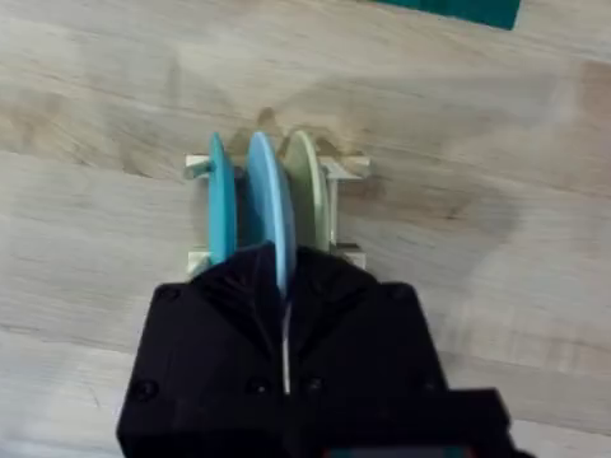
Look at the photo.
**Question:** I'm checking: the surface at (65, 305) further than 20 cm from the camera? True or false?
**Answer:** True.

**Question:** How much distance lies between the surface at (550, 38) and the surface at (452, 144), point to point? Report lengths in centimetres.
**Answer:** 9.6

**Question:** how far away is the surface at (595, 148) from the camera in this shot
Report lengths in centimetres.
**Answer:** 34.5

**Question:** camera to the surface at (550, 38) distance pls
Report lengths in centimetres.
**Answer:** 32.9

**Question:** The surface at (452, 144) is how far from the camera? Report lengths in centimetres.
**Answer:** 33.9

**Question:** Please tell me the depth of the surface at (3, 428) as seen from the camera. Report lengths in centimetres.
**Answer:** 35.8

